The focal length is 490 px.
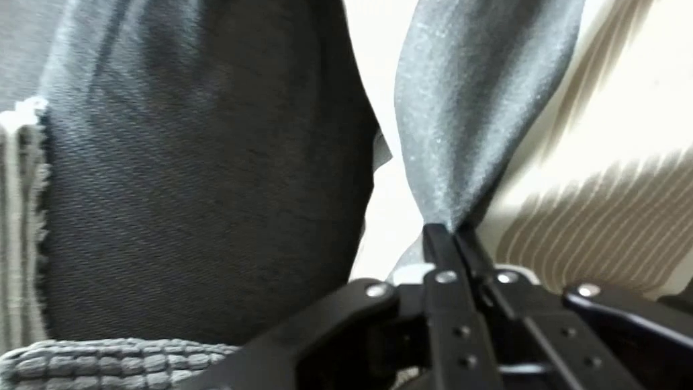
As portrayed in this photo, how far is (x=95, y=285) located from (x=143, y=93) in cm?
12.9

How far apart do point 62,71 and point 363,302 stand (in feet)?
0.903

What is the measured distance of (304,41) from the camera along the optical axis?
1.009 ft

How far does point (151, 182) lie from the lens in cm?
30.7

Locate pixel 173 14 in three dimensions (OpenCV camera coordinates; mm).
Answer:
(-98, -102, 284)

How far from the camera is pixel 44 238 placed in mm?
315

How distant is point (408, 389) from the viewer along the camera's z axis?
0.295 ft

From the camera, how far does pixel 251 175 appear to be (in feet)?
1.040

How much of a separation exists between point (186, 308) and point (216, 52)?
168mm

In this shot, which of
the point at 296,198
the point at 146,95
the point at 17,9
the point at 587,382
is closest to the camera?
the point at 587,382

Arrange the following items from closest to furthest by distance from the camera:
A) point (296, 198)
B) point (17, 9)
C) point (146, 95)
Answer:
point (146, 95), point (296, 198), point (17, 9)

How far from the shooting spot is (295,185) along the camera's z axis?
32.6 cm

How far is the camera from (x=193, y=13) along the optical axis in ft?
0.933

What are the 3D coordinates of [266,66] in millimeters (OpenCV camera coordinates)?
(-48, -78, 301)

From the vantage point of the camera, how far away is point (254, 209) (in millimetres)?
323

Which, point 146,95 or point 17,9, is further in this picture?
point 17,9

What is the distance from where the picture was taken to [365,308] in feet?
0.368

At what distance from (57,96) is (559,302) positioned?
30.7 cm

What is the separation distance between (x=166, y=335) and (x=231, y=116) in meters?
0.155

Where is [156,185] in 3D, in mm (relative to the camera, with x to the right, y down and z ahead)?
(-118, -6, 307)

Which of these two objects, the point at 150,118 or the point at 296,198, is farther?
the point at 296,198

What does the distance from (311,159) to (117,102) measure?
0.395 ft
